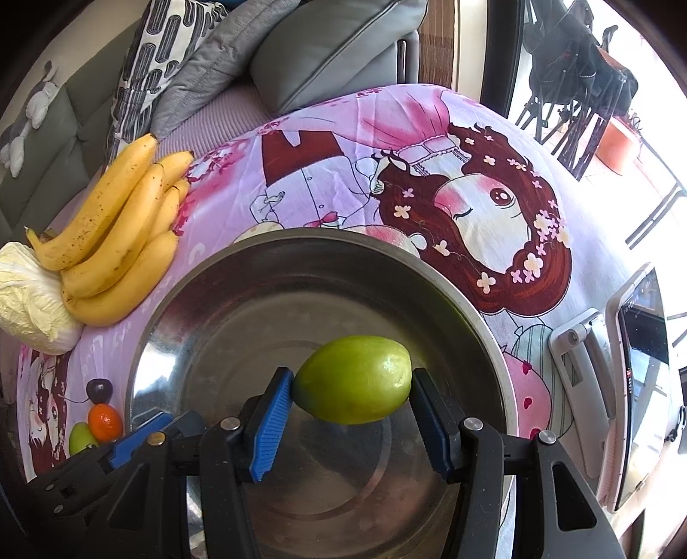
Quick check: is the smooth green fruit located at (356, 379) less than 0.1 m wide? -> yes
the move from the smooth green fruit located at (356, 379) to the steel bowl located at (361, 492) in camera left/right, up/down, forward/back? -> right 0.004 m; down 0.079 m; forward 0.024 m
